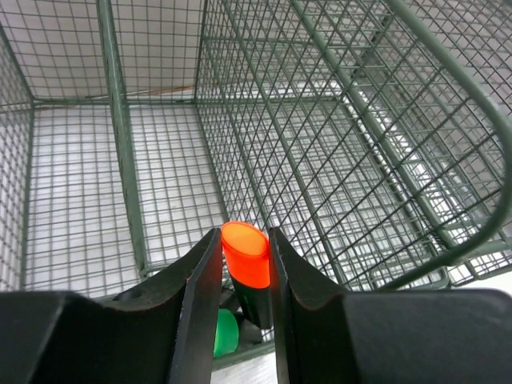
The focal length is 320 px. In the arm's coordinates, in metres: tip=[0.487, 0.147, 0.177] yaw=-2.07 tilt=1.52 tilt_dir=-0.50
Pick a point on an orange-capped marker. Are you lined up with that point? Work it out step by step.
Orange-capped marker: pixel (246, 256)
Going straight down, the gripper lands at: (246, 235)
Gap right in the picture ≈ -0.001 m
Gap up in the picture ≈ -0.014 m
Picture right, in the arm's axes = (cos(yaw), sin(yaw)) = (cos(-2.07), sin(-2.07)) = (-0.479, -0.878)
Picture up, in the arm's axes = (-sin(yaw), cos(yaw)) = (0.878, -0.479)
Move = gap right × picture right + gap up × picture up = -0.001 × (-0.479, -0.878) + (-0.014) × (0.878, -0.479) = (-0.012, 0.008) m
Target = tip + move = (0.487, 0.147) + (-0.012, 0.008) = (0.475, 0.155) m
Length of the move = √((-0.012)² + 0.008²) = 0.014 m
Lined up (within 0.02 m)? 0.014 < 0.02, so yes
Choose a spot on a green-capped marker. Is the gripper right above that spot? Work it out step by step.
Green-capped marker: pixel (226, 332)
Going straight down, the gripper lands at: (246, 235)
Gap right in the picture ≈ -0.003 m
Gap up in the picture ≈ -0.032 m
Picture right, in the arm's axes = (cos(yaw), sin(yaw)) = (cos(-2.07), sin(-2.07)) = (-0.479, -0.878)
Picture up, in the arm's axes = (-sin(yaw), cos(yaw)) = (0.878, -0.479)
Move = gap right × picture right + gap up × picture up = -0.003 × (-0.479, -0.878) + (-0.032) × (0.878, -0.479) = (-0.027, 0.018) m
Target = tip + move = (0.487, 0.147) + (-0.027, 0.018) = (0.460, 0.165) m
Length of the move = √((-0.027)² + 0.018²) = 0.032 m
Lined up (within 0.02 m)? 0.032 ≥ 0.02, so no
